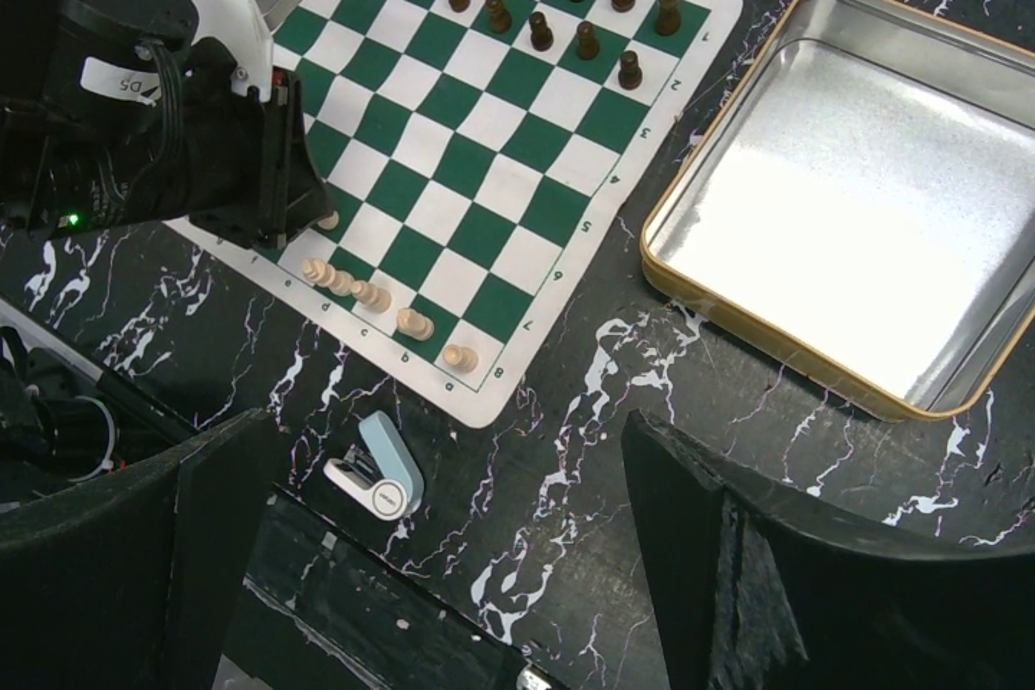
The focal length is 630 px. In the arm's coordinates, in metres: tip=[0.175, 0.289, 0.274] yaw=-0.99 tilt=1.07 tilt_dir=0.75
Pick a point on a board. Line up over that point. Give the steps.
Board: at (483, 140)
Where the gripper would land: (584, 443)
Offset right in the image ≈ -0.061 m
Offset up in the image ≈ 0.210 m
Image right, in the arm's axes = (cos(yaw), sin(yaw)) = (cos(-0.99), sin(-0.99)) = (0.549, -0.836)
Image up, in the arm's axes = (-sin(yaw), cos(yaw)) = (0.836, 0.549)
Move = offset right × image right + offset up × image up = -0.061 × (0.549, -0.836) + 0.210 × (0.836, 0.549) = (0.142, 0.166) m
Target = tip + move = (0.175, 0.289) + (0.142, 0.166) = (0.317, 0.455) m
Length of the move = √(0.142² + 0.166²) = 0.218 m
Lined up already (within 0.02 m)? 0.218 ≥ 0.02, so no
